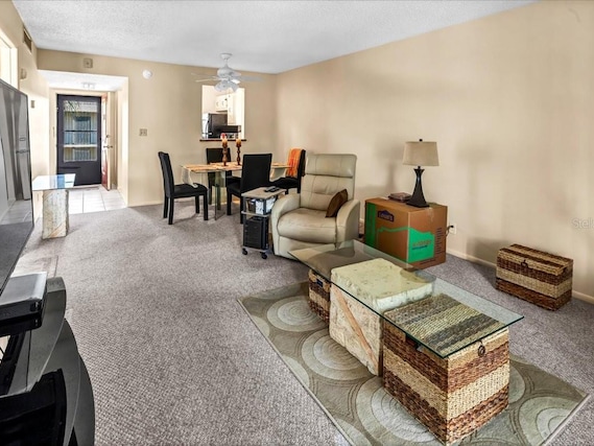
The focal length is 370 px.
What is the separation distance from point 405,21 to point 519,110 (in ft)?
4.67

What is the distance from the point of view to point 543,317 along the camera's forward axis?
2682 mm

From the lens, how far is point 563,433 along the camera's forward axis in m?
1.62

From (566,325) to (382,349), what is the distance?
59.9 inches

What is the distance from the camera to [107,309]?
2660 mm

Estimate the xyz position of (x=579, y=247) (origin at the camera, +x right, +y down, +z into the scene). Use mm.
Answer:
(2259, 192, 3005)

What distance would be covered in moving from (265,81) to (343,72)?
2224 mm

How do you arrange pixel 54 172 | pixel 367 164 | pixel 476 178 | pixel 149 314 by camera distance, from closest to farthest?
pixel 149 314 < pixel 476 178 < pixel 367 164 < pixel 54 172

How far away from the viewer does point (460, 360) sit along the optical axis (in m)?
1.53

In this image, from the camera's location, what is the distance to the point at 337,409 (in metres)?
1.73

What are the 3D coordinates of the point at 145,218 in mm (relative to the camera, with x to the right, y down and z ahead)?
(-2204, -61, 5376)

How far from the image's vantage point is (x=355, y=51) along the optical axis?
512 centimetres

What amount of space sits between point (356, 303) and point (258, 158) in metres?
3.36

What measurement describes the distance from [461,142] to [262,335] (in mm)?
2882

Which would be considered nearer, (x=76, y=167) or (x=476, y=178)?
(x=476, y=178)

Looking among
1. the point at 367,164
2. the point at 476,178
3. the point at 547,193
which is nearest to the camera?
the point at 547,193

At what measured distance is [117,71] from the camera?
5734mm

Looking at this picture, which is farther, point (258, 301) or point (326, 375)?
point (258, 301)

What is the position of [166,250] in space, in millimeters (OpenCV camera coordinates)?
(-1415, 294, 4006)

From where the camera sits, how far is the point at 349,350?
2.16m

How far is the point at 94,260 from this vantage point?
366 centimetres

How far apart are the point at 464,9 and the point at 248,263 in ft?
10.1

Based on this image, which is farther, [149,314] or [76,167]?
[76,167]
